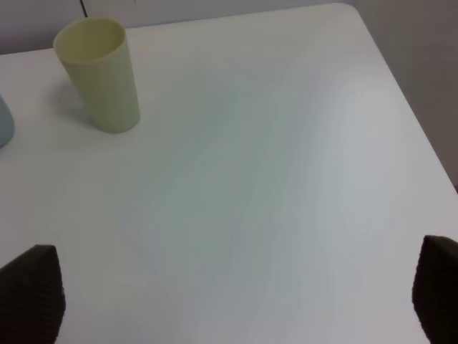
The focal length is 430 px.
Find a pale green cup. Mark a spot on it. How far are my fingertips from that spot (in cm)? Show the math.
Where the fingertips would meet: at (239, 281), depth ≈ 12.0 cm
Pale green cup: at (91, 49), depth ≈ 49.8 cm
Ahead = object depth - fingertip depth = 49.8 - 12.0 = 37.8 cm
Right of the fingertips ≈ -16.0 cm
Down from the fingertips ≈ -16.9 cm
Total distance = sqrt(ahead^2 + right^2 + down^2) = sqrt(37.8^2 + (-16.0)^2 + (-16.9)^2) = 44.4 cm
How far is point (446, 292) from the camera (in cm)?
10.8
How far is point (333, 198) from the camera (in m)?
0.459
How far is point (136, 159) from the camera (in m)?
0.492
